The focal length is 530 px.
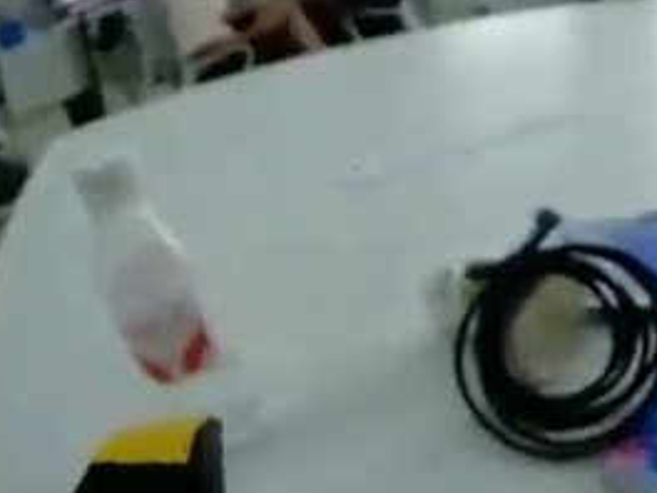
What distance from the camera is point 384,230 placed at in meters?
0.454

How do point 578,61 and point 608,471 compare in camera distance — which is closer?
point 608,471

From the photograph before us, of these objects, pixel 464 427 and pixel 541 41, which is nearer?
pixel 464 427

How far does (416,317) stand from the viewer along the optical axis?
0.355 m

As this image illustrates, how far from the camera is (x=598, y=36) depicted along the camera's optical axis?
886 millimetres

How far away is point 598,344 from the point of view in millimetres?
289

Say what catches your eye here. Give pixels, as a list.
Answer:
- clear bottle (148, 295)
- black coiled cable (568, 344)

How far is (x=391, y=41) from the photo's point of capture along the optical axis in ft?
3.450

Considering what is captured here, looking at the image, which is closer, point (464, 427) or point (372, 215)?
point (464, 427)

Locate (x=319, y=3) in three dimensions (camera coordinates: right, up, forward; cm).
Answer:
(-11.3, 122.5, 255.1)

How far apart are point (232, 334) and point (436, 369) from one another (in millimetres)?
155

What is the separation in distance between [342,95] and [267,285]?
0.446 m

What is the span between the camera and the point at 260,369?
0.347 meters

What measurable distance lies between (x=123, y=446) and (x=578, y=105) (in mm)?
659

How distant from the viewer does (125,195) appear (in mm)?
231

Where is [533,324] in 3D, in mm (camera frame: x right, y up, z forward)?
(109, -44, 269)

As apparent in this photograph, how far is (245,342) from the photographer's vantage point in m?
0.373

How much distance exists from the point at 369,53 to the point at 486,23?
1.036 ft
